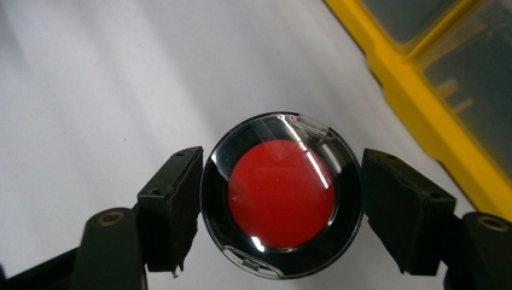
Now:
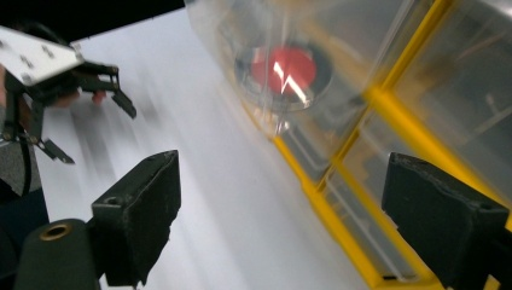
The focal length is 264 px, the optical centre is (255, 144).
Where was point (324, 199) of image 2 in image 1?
[420, 75]
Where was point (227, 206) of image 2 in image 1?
[229, 96]
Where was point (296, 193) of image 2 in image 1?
[355, 72]
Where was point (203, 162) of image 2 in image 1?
[181, 22]
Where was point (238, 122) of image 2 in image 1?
out of view
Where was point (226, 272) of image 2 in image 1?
hidden
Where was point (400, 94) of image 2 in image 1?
out of view
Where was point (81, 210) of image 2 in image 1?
out of view
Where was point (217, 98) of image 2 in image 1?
out of view
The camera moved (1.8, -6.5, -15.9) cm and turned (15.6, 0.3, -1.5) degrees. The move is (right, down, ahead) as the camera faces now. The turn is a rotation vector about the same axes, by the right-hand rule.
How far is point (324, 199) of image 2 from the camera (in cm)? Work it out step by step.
Match in image 1: (420, 75)
Lens distortion: small
Without the rotation = (420, 75) rotated by (-15.6, -0.3, 1.5) degrees = (414, 153)
Parallax in x = 414 - 324 = 90 px
Pixels from centre = 414 - 255 = 159 px
Depth = (focal length * move right - pixels from centre * move ahead) / parallax = (264 * 1.8 - 159 * (-15.9)) / 90 = (475.2 - (-2528.1)) / 90 = 3003.3 / 90 = 33.4 cm
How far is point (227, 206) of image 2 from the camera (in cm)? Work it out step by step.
Match in image 1: (229, 96)
Lens distortion: small
Without the rotation = (229, 96) rotated by (-15.6, -0.3, 1.5) degrees = (228, 168)
Parallax in y = 168 - 206 = -38 px
Pixels from centre = 168 - 144 = 24 px
Depth = (focal length * move down - pixels from centre * move ahead) / parallax = (264 * (-6.5) - 24 * (-15.9)) / (-38) = (-1716 - (-381.6)) / (-38) = -1334.4 / (-38) = 35.1 cm
